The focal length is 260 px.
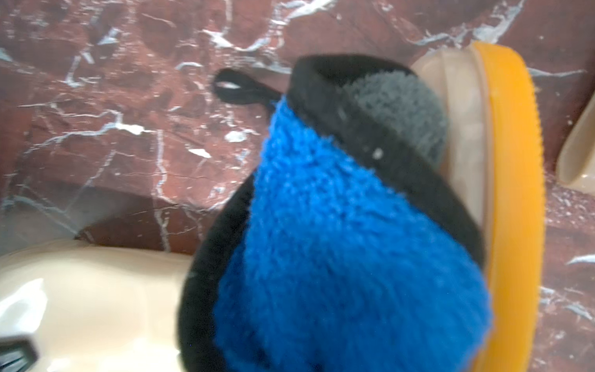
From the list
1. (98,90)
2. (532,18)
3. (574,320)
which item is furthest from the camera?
(98,90)

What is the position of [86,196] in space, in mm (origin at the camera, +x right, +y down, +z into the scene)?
(-157, 6, 209)

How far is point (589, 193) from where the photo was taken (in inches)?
4.54

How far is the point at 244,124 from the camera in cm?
16.7

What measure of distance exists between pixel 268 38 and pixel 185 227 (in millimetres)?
130

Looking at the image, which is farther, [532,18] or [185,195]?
[185,195]

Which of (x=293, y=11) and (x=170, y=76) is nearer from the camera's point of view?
(x=293, y=11)

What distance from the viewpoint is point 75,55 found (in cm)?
18.9

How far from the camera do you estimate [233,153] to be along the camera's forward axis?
173 millimetres

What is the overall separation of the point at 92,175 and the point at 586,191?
0.299 meters

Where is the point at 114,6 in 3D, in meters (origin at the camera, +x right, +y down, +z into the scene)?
(-0.119, -0.110, 0.175)

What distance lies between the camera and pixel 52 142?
0.683 ft

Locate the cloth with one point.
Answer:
[335,246]

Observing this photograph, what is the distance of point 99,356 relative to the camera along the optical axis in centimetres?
17.3

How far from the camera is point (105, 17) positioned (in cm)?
17.8

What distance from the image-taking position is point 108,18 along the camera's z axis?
17.7 cm

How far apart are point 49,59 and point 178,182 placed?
0.414ft

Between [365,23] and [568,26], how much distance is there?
0.323ft
